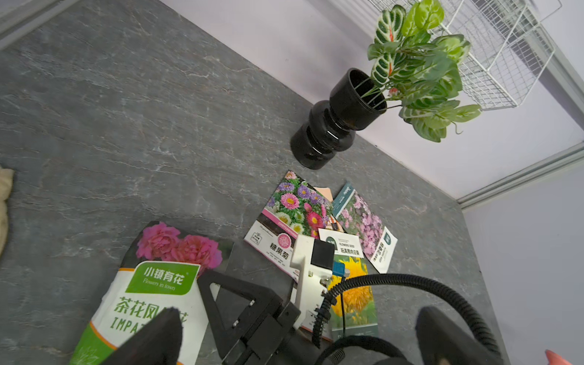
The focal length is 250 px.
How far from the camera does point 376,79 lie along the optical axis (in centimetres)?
37.6

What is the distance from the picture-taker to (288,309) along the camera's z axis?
0.688ft

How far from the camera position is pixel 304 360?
8.04 inches

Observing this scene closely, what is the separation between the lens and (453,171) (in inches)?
31.77

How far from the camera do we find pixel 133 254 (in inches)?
10.06

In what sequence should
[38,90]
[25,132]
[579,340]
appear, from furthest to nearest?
[579,340] → [38,90] → [25,132]

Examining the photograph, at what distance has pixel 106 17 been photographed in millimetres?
424

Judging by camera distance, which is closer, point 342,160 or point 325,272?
point 325,272

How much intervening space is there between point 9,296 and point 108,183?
13.0 cm

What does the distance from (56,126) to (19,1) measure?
0.222 m

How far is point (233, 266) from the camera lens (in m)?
0.346

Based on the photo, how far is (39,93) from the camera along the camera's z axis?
1.037ft

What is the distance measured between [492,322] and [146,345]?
0.850 meters

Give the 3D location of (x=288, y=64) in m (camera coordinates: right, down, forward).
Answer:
(-0.008, -0.267, 0.600)

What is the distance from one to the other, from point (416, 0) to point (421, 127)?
0.559ft

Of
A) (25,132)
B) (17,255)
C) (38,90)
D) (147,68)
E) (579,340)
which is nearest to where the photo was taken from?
(17,255)

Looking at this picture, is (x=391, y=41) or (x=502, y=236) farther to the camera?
(x=502, y=236)

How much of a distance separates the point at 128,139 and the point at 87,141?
0.147 feet

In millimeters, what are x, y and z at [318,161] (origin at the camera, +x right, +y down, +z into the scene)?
(54, -41, 509)

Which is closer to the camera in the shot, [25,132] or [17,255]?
[17,255]

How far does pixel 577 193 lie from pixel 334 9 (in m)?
0.798

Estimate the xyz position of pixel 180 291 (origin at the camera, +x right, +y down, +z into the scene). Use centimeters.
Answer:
(-10.7, 9.8, 24.0)

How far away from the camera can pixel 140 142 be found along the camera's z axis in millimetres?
357
